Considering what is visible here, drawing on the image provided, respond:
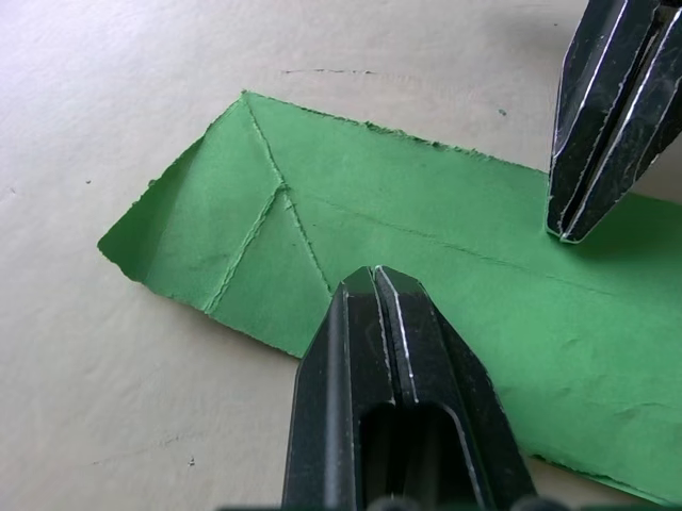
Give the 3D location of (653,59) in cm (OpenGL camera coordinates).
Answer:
(6.7, 4.2, -8.9)

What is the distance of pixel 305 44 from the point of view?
0.150 m

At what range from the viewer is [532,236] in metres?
0.111

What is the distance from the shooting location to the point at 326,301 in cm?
10.3

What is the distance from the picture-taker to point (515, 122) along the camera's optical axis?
0.418 feet

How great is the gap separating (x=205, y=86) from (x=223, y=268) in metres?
0.072

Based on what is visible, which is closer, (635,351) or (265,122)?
(635,351)

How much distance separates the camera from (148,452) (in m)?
0.092

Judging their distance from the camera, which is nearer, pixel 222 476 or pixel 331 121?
pixel 222 476

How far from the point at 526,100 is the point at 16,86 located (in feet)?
0.584

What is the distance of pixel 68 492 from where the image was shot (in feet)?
0.292

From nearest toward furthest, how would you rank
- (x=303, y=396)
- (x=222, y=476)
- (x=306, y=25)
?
(x=303, y=396) < (x=222, y=476) < (x=306, y=25)

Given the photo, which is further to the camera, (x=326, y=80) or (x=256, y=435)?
(x=326, y=80)

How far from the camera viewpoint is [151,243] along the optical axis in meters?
0.108

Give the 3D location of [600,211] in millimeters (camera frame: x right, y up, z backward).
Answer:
(61, 10, -98)

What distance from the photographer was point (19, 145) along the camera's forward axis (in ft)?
0.447

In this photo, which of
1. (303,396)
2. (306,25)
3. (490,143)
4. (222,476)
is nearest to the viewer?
(303,396)

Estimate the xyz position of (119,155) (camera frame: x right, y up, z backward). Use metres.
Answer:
(-0.069, 0.031, -0.130)

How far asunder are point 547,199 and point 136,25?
16.2 centimetres

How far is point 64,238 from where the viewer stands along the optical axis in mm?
117

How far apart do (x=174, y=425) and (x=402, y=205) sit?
0.258 ft

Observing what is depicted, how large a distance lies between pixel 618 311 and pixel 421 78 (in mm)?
91

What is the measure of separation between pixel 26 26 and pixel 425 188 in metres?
0.173
